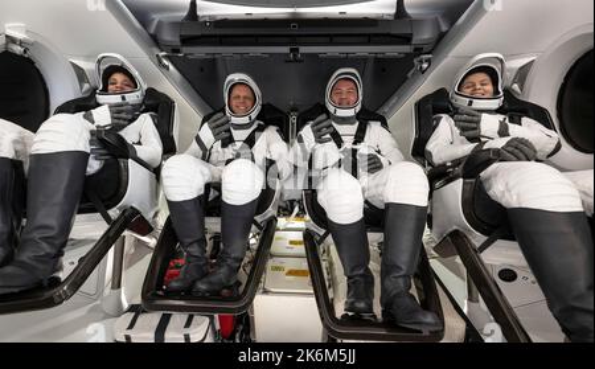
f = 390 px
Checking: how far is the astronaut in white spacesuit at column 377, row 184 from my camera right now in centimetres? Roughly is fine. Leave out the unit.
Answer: 163
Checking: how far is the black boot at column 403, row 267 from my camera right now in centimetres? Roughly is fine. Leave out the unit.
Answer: 145
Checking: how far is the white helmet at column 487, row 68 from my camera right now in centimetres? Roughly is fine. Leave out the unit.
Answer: 193
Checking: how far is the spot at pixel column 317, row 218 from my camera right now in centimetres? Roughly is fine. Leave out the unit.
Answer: 176
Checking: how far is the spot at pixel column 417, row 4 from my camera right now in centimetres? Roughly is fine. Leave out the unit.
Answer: 197
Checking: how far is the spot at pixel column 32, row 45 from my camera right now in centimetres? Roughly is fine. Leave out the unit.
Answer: 187
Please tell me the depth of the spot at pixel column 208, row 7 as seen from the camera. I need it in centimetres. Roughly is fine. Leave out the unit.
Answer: 199
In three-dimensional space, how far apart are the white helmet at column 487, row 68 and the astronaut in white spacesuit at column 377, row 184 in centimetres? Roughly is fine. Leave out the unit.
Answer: 87
